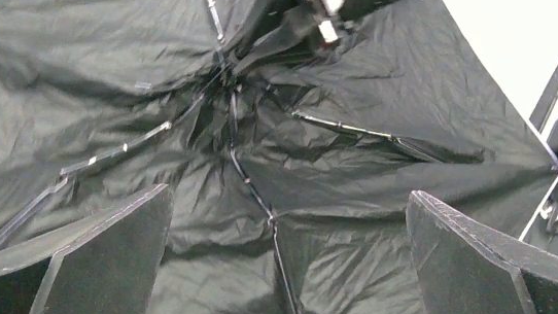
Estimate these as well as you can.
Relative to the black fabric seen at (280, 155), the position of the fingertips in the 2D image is lower.
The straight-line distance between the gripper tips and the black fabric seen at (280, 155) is 14.7 inches.
